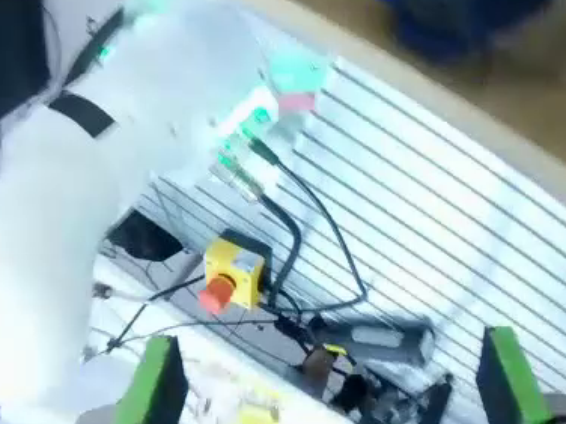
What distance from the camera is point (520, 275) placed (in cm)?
53.4

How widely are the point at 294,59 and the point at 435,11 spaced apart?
323 mm

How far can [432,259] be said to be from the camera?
0.58 m

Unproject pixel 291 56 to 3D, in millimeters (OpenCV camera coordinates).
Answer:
(7, -146, 495)

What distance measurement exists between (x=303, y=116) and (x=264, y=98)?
0.04 metres

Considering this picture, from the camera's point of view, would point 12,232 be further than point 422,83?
Yes

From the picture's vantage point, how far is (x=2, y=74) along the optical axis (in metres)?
1.84

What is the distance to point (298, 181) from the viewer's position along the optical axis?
22.87 inches

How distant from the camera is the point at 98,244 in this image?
14.60 inches

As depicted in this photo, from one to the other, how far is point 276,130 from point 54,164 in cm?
25.5

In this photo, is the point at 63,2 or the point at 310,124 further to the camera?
the point at 63,2

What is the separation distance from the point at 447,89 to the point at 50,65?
220.8 centimetres

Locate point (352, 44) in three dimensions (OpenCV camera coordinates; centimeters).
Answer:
(2.9, -7.1, 22.1)

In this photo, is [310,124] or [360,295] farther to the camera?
[360,295]

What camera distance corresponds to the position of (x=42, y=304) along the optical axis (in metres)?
0.30

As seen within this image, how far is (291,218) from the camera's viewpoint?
2.065ft

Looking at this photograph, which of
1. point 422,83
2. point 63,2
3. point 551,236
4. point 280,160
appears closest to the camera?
point 422,83

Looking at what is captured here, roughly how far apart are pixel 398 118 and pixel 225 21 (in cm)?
18.8

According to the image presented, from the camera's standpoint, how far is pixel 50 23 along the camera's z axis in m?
1.91

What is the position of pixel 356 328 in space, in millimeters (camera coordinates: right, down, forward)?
(97, 156, 711)

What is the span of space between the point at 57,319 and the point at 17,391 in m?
0.05

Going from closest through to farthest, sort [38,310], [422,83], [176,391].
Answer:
[176,391] → [422,83] → [38,310]

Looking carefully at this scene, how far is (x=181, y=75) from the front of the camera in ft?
1.47
